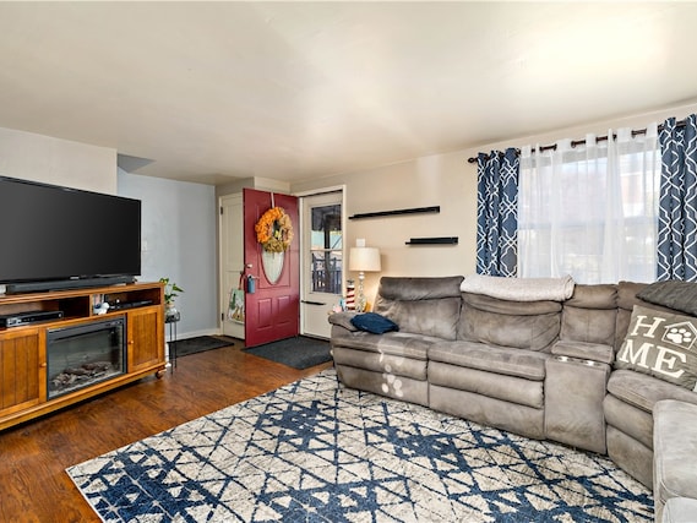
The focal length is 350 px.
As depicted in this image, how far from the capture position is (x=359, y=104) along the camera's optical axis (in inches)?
101

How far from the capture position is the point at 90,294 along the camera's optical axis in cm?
286

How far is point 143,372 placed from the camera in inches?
129

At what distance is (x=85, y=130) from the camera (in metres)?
3.03

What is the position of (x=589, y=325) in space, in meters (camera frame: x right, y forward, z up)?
(1.75, 2.54, -0.46)

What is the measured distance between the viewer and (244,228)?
14.8 feet

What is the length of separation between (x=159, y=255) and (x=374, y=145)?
10.8 feet

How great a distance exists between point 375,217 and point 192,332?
3114mm

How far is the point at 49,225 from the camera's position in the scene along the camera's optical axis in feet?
9.06

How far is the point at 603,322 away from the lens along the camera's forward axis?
251 centimetres

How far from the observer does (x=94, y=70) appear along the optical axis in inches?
80.8

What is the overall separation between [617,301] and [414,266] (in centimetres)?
194

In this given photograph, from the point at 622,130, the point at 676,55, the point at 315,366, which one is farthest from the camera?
the point at 315,366

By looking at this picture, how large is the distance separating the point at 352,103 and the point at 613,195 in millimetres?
2172

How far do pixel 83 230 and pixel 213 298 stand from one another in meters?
2.57

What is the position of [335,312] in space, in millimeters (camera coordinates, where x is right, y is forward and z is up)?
(-131, 3486, -507)

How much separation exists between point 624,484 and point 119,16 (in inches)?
130

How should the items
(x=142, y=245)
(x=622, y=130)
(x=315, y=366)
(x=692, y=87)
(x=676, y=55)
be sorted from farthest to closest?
1. (x=142, y=245)
2. (x=315, y=366)
3. (x=622, y=130)
4. (x=692, y=87)
5. (x=676, y=55)

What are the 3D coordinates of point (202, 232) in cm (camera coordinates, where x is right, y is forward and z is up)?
(-218, 532, 44)

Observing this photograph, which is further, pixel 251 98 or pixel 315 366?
pixel 315 366

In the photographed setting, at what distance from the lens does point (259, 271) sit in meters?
4.69

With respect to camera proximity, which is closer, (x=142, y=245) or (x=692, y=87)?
(x=692, y=87)
